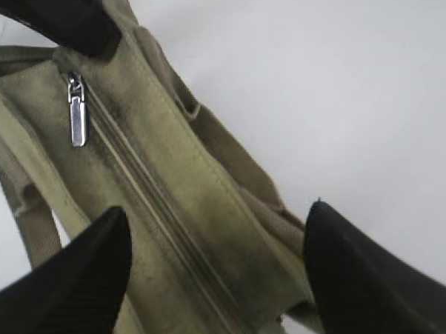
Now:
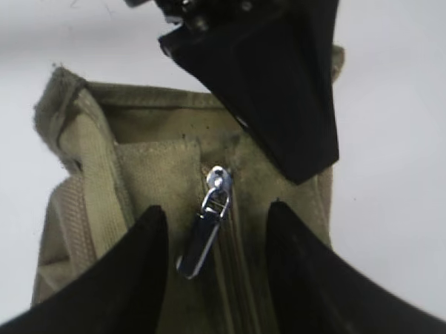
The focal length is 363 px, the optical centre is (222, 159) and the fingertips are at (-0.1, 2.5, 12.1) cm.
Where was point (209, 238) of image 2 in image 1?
[81, 114]
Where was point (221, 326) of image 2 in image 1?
[114, 164]
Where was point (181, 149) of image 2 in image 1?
[42, 69]
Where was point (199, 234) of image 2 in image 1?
[75, 115]
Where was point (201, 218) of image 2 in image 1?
[71, 105]
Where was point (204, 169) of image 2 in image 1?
[64, 76]
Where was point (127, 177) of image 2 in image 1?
[11, 96]
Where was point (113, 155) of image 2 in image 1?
out of view
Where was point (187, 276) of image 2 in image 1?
[79, 144]
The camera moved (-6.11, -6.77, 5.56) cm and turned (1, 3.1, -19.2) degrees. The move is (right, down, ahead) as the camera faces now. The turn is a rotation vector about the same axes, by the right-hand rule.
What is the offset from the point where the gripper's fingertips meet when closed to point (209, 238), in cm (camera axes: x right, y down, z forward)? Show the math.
In image 1: (81, 114)
Lens distortion: small
Without the rotation = (81, 114) rotated by (-1, -3.1, 19.2) degrees = (81, 71)
Disparity in y = 71 − 238 = -167 px
Pixels from centre = 71 − 159 = -88 px
Depth = (focal length × move down − pixels from centre × move ahead) / disparity = (363 × (-6.77) − (-88) × 5.56) / (-167) = (-2457.51 − (-489.28)) / (-167) = -1968.23 / (-167) = 11.8 cm
Right of the camera = (x − centre x) × depth / focal length = (209 − 222) × 11.8 / 363 = -0.4 cm
Down from the camera = (y − centre y) × depth / focal length = (238 − 159) × 11.8 / 363 = 2.6 cm
From the fingertips = (right, down, depth) − fingertips = (-0.4, 2.6, 11.8) − (-0.1, 2.5, 12.1) = (-0.3, 0.1, -0.3) cm
Is that point where the fingertips would close? yes
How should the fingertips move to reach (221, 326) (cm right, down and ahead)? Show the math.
In image 1: (114, 164)
Lens distortion: small
Without the rotation = (114, 164) rotated by (-1, -3.1, 19.2) degrees = (96, 131)
Disparity in y = 131 − 326 = -195 px
Pixels from centre = 131 − 159 = -28 px
Depth = (focal length × move down − pixels from centre × move ahead) / disparity = (363 × (-6.77) − (-28) × 5.56) / (-195) = (-2457.51 − (-155.68)) / (-195) = -2301.83 / (-195) = 11.8 cm
Right of the camera = (x − centre x) × depth / focal length = (221 − 222) × 11.8 / 363 = 0.0 cm
Down from the camera = (y − centre y) × depth / focal length = (326 − 159) × 11.8 / 363 = 5.4 cm
From the fingertips = (right, down, depth) − fingertips = (0.0, 5.4, 11.8) − (-0.1, 2.5, 12.1) = (0.1, 2.9, -0.3) cm
Is that point where the fingertips would close? no
